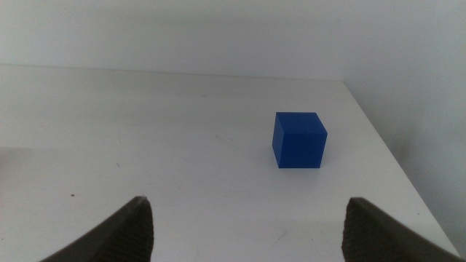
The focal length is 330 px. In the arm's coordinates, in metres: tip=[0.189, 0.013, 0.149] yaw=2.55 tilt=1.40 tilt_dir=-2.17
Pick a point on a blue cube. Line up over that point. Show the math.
Blue cube: pixel (300, 132)
Going straight down, the gripper lands: below the image
Gap right in the image ≈ 0.077 m
Gap up in the image ≈ 0.241 m
Image right, in the arm's axes = (cos(yaw), sin(yaw)) = (cos(2.55), sin(2.55)) = (-0.830, 0.558)
Image up, in the arm's axes = (-sin(yaw), cos(yaw)) = (-0.558, -0.830)
Move = gap right * image right + gap up * image up = 0.077 * (-0.830, 0.558) + 0.241 * (-0.558, -0.830) = (-0.198, -0.157) m
Target = tip + move = (0.189, 0.013) + (-0.198, -0.157) = (-0.009, -0.144) m
Distance to move = sqrt((-0.198)^2 + (-0.157)^2) = 0.253 m
Lined up already (within 0.02 m)? 0.253 >= 0.02, so no
